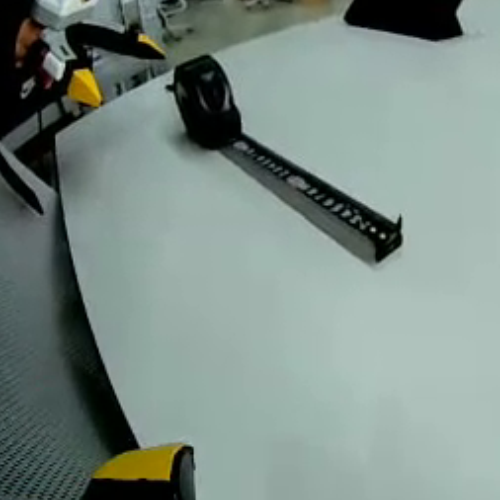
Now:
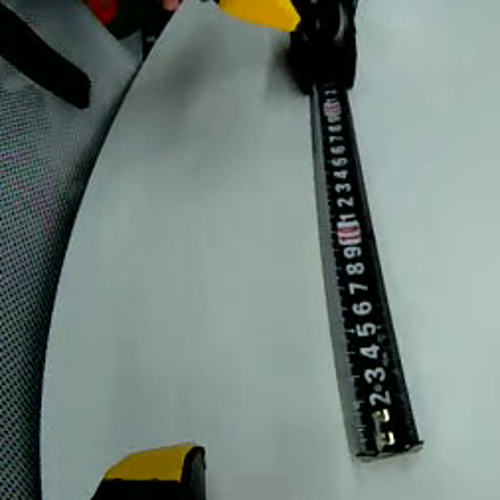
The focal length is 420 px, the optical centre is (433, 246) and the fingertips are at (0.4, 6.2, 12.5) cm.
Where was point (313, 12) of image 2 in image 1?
[204, 92]
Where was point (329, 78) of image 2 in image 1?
[224, 136]
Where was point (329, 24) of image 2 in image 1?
[217, 97]
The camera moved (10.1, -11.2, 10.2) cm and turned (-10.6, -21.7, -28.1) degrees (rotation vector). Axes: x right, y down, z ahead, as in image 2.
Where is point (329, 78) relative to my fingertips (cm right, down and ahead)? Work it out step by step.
In image 1: (224, 136)
Lens distortion: too large to triangulate
Estimated depth ≈ 26.5 cm
Right of the camera ≈ -7.2 cm
Down from the camera ≈ -11.5 cm
From the fingertips = (right, down, depth) - fingertips = (-7.2, -11.5, 26.5) - (0.4, 6.2, 12.5) = (-7.6, -17.7, 14.0) cm
Between the fingers? no
